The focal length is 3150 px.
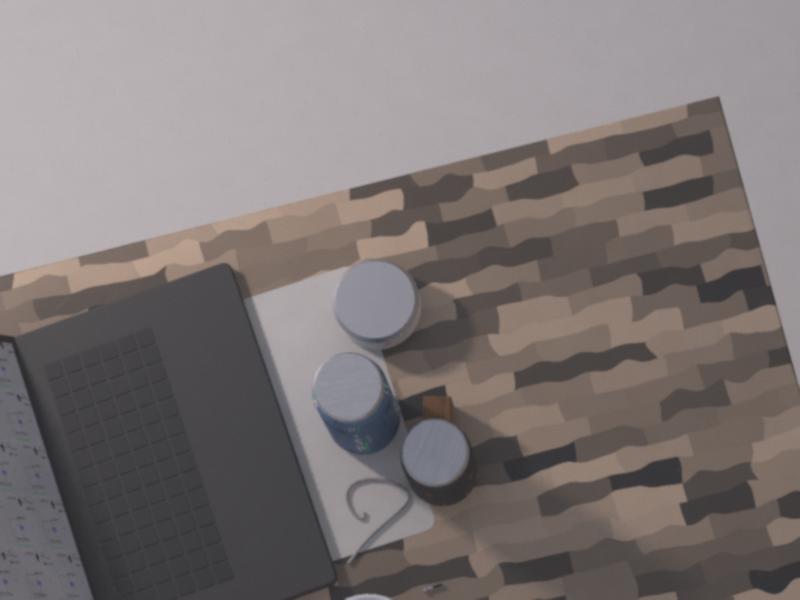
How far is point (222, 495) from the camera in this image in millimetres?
3046

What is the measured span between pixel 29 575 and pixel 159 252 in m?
0.37

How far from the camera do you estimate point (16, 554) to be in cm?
293.8

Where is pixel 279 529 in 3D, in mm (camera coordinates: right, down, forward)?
(-116, 221, 3032)

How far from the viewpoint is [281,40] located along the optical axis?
13.405 ft

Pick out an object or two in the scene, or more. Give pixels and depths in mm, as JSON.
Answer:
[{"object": "can", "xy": [376, 304], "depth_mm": 3056}]

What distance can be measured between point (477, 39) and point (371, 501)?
3.790 ft

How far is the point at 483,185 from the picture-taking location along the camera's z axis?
10.215 ft

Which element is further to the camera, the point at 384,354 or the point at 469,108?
the point at 469,108

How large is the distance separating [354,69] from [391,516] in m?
1.15

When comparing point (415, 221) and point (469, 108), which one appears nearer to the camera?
point (415, 221)

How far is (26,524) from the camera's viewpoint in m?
2.98

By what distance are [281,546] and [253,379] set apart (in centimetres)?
16.8

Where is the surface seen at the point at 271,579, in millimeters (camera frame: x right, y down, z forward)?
(-123, 268, 3021)

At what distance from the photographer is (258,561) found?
119.15 inches

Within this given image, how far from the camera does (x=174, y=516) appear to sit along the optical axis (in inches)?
119.89

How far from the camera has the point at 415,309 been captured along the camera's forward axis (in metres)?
3.05

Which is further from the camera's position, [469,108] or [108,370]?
[469,108]
